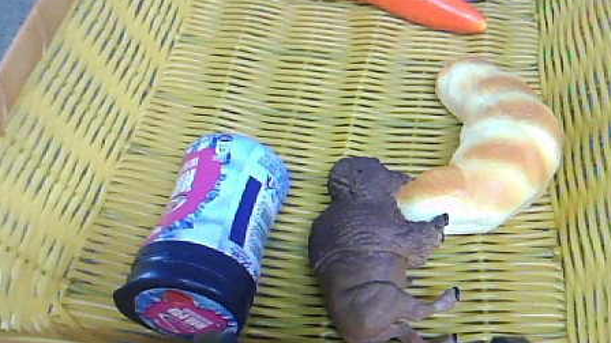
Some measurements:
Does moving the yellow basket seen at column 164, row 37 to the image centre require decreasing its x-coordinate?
no
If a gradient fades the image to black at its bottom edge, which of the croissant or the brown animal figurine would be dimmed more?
the brown animal figurine
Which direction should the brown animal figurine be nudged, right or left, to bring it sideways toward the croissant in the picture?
right
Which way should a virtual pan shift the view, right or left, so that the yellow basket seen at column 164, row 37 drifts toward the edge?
right
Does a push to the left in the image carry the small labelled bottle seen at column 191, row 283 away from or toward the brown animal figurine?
away from
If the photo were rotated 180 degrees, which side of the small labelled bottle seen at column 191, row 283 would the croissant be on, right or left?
left
